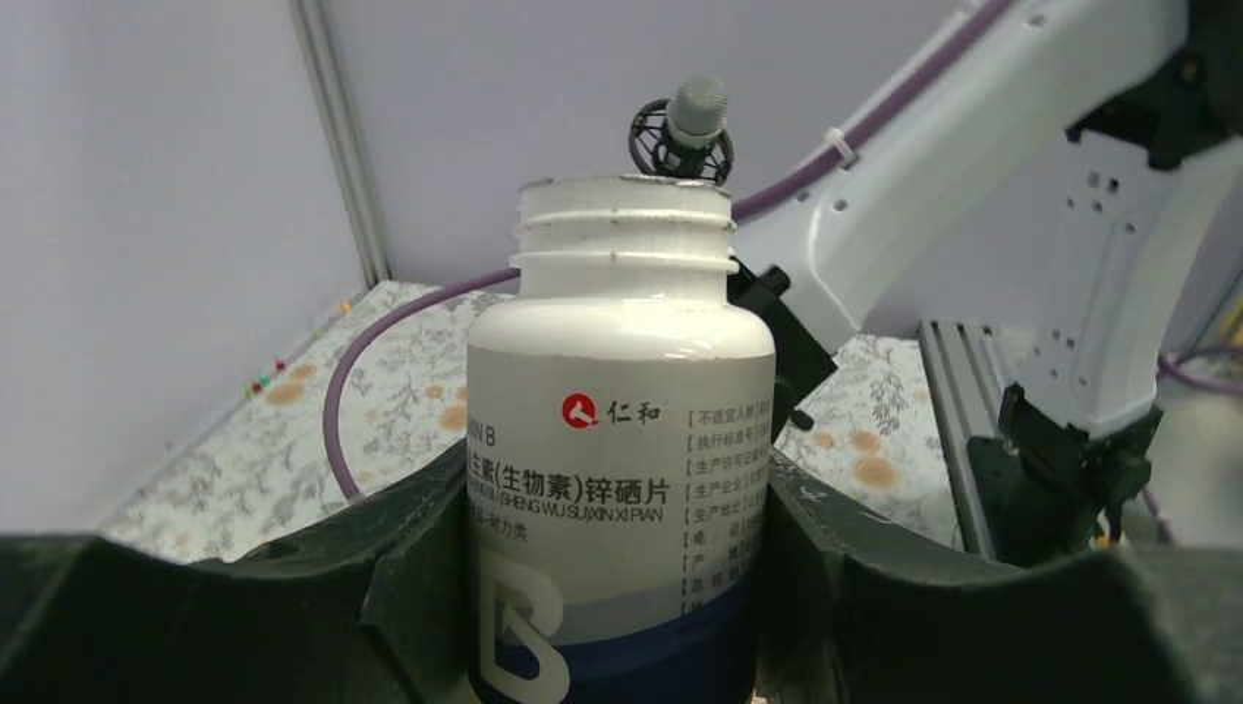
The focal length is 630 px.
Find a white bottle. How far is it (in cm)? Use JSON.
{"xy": [619, 363], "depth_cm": 8.3}
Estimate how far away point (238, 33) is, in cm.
63.5
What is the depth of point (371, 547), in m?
0.07
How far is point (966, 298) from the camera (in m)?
0.75
